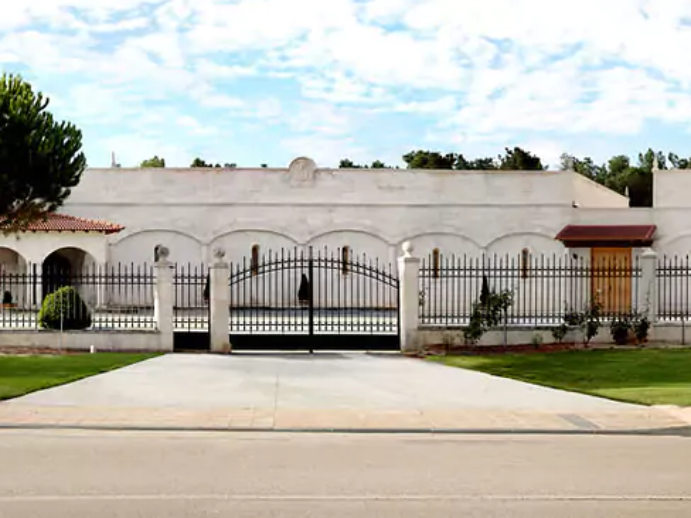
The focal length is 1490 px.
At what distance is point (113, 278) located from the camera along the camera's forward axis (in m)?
26.2

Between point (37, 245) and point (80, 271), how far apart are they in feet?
9.72

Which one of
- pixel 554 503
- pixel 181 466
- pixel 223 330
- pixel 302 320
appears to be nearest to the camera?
pixel 554 503

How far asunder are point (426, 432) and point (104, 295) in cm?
2921

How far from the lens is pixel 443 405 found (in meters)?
17.7

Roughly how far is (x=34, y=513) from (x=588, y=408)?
9.18 m

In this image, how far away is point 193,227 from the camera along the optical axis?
147 ft

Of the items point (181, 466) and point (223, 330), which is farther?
point (223, 330)

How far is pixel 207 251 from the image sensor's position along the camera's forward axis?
4474 centimetres

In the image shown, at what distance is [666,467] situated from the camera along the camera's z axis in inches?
477

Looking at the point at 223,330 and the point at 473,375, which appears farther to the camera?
the point at 223,330

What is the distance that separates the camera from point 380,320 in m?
32.8

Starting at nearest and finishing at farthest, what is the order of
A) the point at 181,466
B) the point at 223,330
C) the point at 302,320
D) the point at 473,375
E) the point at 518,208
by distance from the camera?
the point at 181,466, the point at 473,375, the point at 223,330, the point at 302,320, the point at 518,208

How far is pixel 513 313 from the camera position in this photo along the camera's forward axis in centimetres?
3943

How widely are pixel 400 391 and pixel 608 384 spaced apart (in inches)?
123

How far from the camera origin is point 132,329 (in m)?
26.5

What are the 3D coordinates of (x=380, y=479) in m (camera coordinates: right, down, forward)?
(0.26, 1.66, 11.25)

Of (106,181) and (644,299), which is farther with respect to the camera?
(106,181)

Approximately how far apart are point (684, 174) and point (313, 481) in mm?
34192

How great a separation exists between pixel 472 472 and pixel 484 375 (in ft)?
32.0

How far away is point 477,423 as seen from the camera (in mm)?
15871

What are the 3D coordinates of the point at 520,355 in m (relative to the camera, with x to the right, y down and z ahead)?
(2.94, 1.63, 25.23)

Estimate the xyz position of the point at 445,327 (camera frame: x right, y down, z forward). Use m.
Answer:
(1.75, 1.21, 26.27)
